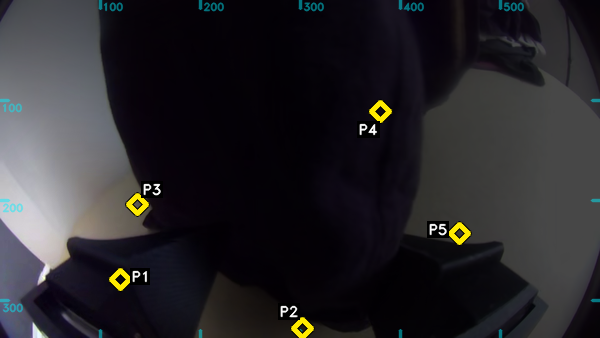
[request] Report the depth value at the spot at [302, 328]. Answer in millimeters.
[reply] Its depth is about 106 millimetres.
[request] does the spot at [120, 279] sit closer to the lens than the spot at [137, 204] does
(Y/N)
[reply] Y.
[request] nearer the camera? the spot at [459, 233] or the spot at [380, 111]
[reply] The spot at [380, 111], it seems.
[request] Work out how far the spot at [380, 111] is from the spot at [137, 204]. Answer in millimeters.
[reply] Around 356 millimetres, point to point.
